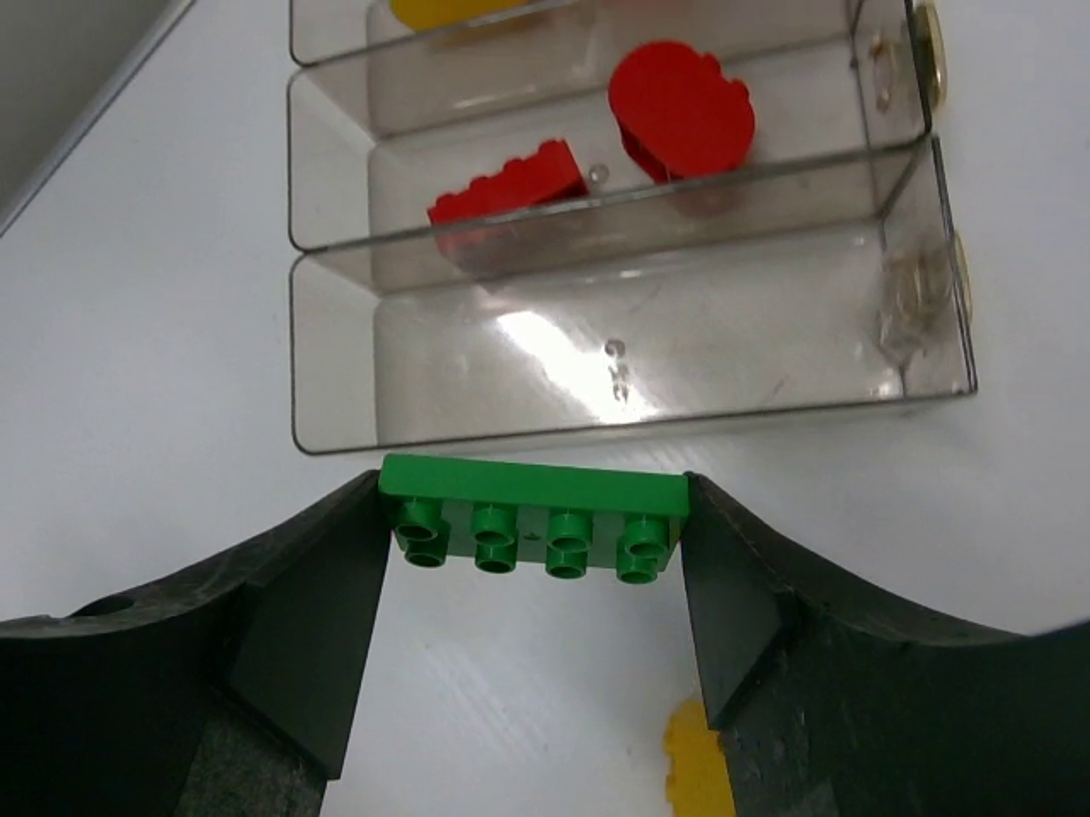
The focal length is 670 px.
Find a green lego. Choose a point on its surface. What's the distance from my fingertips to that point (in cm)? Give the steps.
Where the fingertips would meet: pixel (533, 489), depth ≈ 14.9 cm
Green lego: pixel (569, 519), depth ≈ 13.4 cm
Forward = object depth − fingertip depth = 13.4 − 14.9 = -1.5 cm
Right of the fingertips ≈ 0.8 cm
Down from the fingertips ≈ 0.4 cm
Total distance = √(forward² + right² + down²) = √((-1.5)² + 0.8² + 0.4²) = 1.7 cm
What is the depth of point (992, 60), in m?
0.258
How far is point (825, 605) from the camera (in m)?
0.076
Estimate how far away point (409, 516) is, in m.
0.135
